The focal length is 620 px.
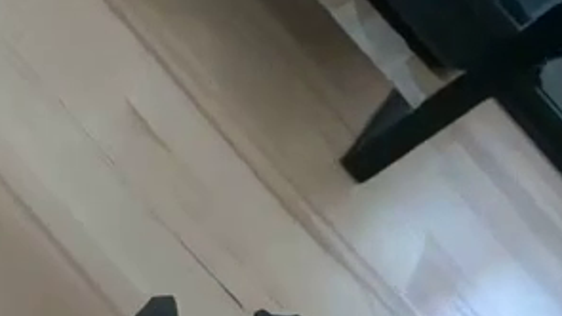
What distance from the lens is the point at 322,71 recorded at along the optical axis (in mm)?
276

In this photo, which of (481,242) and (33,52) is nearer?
(33,52)

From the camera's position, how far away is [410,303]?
8.58 inches

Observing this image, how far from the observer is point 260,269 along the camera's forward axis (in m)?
0.17

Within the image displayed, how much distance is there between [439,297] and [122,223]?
0.439 ft

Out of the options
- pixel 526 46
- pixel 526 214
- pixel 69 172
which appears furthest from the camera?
pixel 526 214

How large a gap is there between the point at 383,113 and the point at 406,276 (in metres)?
0.09

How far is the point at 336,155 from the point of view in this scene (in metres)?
0.24

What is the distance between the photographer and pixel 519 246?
315mm

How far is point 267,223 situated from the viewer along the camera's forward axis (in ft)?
0.61

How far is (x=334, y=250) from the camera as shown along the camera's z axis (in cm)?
20.4

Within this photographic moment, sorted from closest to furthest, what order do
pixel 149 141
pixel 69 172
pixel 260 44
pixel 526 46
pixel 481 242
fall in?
pixel 69 172 < pixel 149 141 < pixel 526 46 < pixel 260 44 < pixel 481 242

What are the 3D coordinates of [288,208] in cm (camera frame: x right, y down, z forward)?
(0.2, 1.6, 20.0)

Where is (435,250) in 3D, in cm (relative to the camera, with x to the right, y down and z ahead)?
(5.8, 3.6, 25.4)

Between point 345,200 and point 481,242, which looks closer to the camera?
point 345,200

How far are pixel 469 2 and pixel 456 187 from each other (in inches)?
5.00

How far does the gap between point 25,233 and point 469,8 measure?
0.14 meters

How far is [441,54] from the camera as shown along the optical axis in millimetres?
202

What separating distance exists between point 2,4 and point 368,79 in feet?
0.60

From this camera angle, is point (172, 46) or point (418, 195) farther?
point (418, 195)

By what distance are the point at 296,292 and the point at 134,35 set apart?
0.307 feet

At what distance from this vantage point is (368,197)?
24.0 cm

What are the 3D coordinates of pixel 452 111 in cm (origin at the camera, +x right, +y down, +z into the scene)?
(5.2, -1.4, 21.3)
